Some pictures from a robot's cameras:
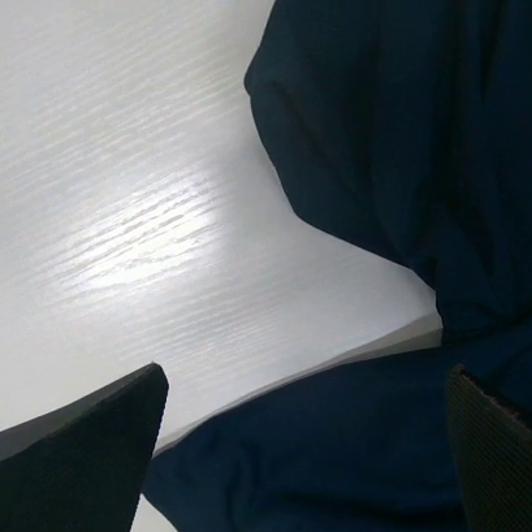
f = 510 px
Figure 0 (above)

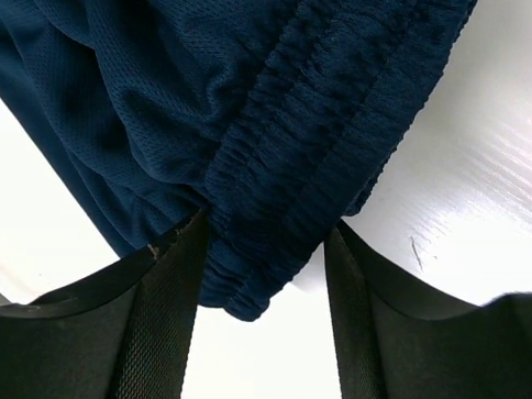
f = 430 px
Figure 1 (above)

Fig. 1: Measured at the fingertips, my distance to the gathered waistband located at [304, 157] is 32 mm.
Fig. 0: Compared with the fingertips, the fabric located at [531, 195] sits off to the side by 101 mm right.
